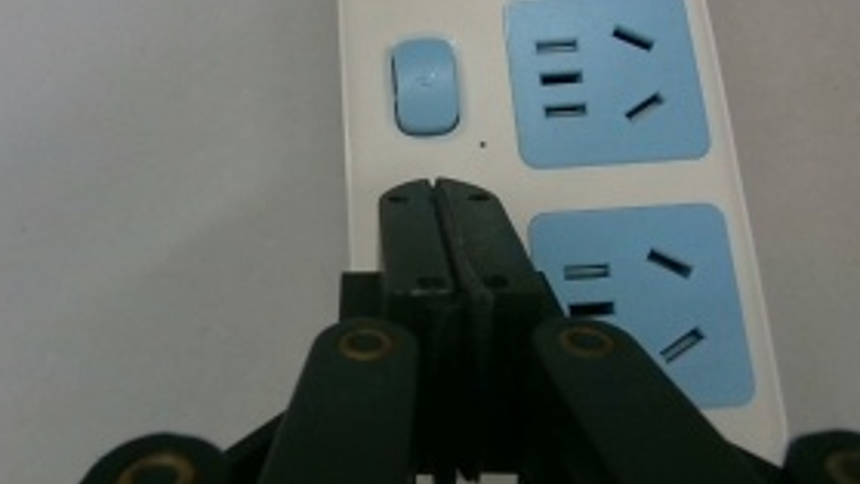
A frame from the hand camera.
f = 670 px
In reality, the blue switch at (x=426, y=94) is 1.1 cm wide.
End to end, the blue switch at (x=426, y=94) spans about 1.8 cm.
The camera is separated from the blue switch at (x=426, y=94) by 12.5 cm.
The power strip at (x=534, y=87) sits 12.5 cm from the camera.
